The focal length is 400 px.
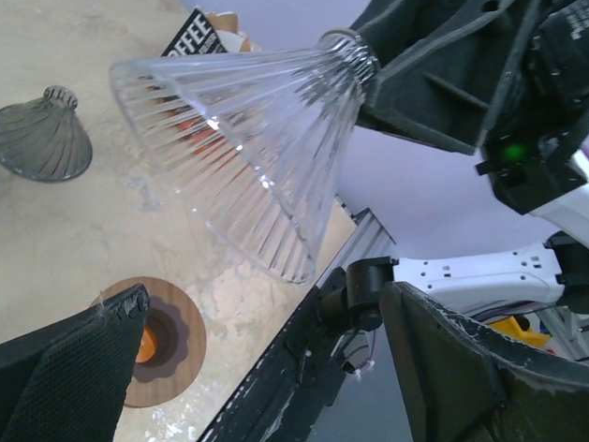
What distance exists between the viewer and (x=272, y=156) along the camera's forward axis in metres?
0.137

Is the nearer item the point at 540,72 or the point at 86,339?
the point at 86,339

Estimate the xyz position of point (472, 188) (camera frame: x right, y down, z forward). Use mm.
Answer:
(326, -59, 736)

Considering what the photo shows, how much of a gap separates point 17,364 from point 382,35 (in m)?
0.199

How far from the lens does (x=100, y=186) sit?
49.6cm

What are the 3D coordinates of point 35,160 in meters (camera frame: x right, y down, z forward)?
(-0.290, -0.068, 0.446)

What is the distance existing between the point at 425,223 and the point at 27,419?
2.623 feet

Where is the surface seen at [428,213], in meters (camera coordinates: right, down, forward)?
(0.266, -0.016, 0.800)

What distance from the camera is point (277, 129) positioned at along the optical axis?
0.139 meters

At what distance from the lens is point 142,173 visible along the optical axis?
0.543 metres

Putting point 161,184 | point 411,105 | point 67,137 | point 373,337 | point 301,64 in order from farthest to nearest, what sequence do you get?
point 373,337, point 161,184, point 67,137, point 411,105, point 301,64

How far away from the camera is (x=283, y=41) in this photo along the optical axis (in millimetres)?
767

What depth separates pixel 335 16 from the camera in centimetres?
70.1

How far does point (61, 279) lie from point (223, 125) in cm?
37.8

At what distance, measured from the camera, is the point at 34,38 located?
0.528 meters

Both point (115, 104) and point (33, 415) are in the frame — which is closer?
point (33, 415)

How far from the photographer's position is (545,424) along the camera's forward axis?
2.52 inches

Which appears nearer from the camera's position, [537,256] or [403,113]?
[403,113]

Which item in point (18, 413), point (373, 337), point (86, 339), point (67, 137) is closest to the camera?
point (18, 413)

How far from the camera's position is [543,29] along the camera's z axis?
0.821 feet

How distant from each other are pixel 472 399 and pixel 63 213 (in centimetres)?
47.3

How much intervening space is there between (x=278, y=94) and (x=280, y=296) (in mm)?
492

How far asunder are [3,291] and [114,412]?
34.5cm
